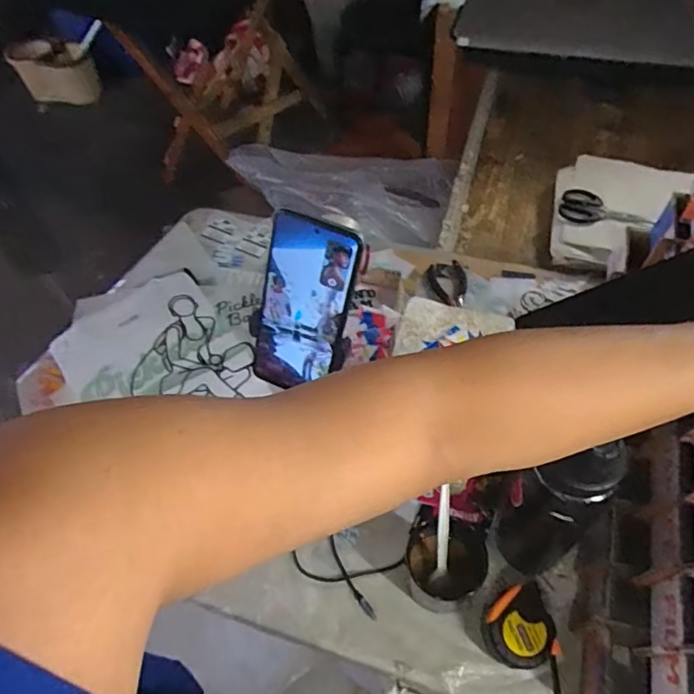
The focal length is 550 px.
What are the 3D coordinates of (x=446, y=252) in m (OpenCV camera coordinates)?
(0.167, -0.160, 0.921)

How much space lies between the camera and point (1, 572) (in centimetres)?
17.3

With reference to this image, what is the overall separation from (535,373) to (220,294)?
635 mm

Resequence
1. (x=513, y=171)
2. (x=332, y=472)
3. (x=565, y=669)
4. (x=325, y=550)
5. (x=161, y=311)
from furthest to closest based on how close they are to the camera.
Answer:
(x=513, y=171), (x=161, y=311), (x=325, y=550), (x=565, y=669), (x=332, y=472)

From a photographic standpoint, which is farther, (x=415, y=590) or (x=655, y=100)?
(x=655, y=100)

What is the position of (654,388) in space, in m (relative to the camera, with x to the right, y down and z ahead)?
(0.183, 0.025, 0.326)

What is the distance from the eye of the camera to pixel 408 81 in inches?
100.03

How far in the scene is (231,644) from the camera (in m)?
0.80

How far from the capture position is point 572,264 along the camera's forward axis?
90.6 cm

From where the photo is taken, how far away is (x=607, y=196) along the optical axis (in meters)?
1.00

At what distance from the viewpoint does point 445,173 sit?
1.21m

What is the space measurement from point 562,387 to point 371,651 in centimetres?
41.7

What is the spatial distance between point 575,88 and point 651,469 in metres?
0.92

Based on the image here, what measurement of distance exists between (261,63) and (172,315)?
2125 millimetres

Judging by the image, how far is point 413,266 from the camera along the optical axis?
2.924 ft

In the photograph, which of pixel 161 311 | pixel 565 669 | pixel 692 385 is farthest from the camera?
pixel 161 311

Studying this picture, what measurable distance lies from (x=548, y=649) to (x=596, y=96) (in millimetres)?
1102

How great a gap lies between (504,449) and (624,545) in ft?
1.11

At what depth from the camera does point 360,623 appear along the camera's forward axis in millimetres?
601

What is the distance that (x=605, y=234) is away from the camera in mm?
880

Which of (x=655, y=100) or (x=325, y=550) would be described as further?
(x=655, y=100)

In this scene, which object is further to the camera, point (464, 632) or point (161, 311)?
point (161, 311)

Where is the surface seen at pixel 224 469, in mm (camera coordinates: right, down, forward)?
(-52, 53, 234)
